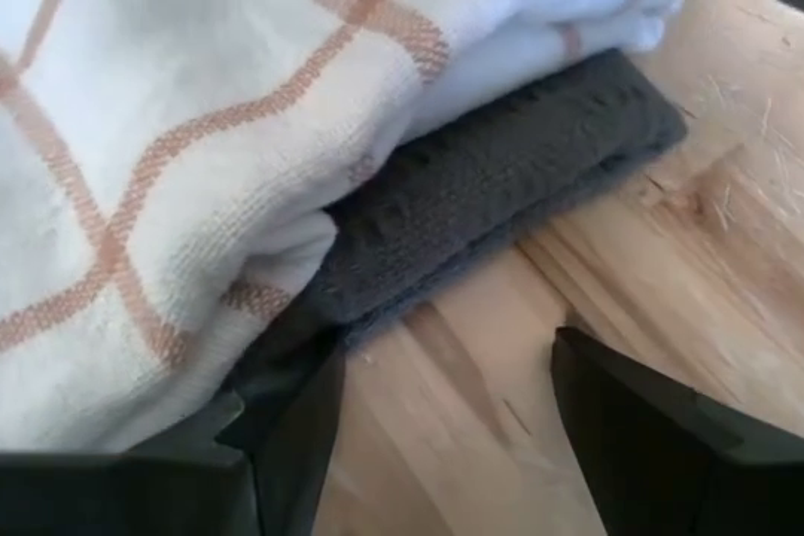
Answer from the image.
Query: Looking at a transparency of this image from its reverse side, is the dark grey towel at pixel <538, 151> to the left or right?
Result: left
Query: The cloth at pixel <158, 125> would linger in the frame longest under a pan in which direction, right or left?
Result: left
